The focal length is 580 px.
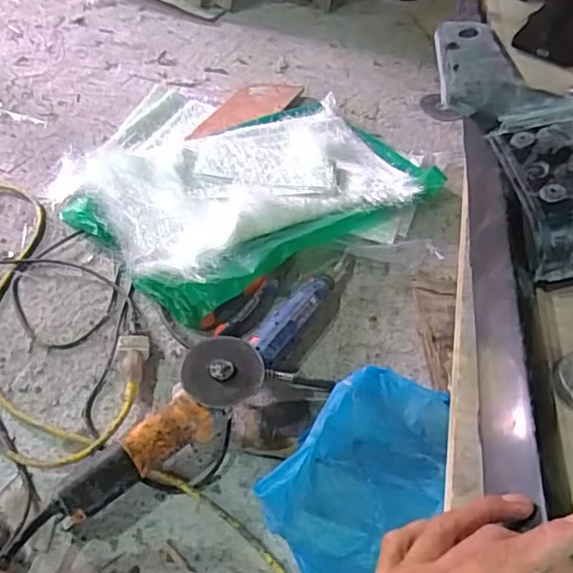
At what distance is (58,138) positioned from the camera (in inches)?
45.18

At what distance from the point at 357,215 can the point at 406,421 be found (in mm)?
417

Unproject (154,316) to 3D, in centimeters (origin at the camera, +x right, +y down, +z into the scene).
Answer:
(-20.0, 4.5, 88.0)

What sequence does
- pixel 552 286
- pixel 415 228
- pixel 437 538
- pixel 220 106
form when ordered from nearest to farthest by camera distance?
pixel 437 538 < pixel 552 286 < pixel 415 228 < pixel 220 106

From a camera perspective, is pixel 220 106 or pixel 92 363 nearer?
pixel 92 363

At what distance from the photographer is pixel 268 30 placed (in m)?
1.480

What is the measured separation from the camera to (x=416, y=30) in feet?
4.835

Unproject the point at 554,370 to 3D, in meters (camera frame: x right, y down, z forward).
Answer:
(0.183, 0.058, 0.407)

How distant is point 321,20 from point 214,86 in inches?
17.05

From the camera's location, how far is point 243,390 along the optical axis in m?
0.716

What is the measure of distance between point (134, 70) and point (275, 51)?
33.9 cm

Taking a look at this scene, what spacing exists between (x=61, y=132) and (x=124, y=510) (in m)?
0.784

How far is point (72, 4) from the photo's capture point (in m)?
1.497

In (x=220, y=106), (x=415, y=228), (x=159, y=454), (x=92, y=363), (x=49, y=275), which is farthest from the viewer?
(x=220, y=106)

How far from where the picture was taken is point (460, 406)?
1.284 feet

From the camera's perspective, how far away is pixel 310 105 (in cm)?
122.7

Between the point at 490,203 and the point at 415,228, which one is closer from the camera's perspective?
the point at 490,203

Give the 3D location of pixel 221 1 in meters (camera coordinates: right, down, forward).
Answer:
(-0.171, -0.752, 1.532)

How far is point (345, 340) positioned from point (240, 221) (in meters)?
0.252

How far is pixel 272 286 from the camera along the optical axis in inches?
35.76

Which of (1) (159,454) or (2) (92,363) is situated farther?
(2) (92,363)

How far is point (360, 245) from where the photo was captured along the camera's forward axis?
97.8cm

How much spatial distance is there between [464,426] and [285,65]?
3.861ft
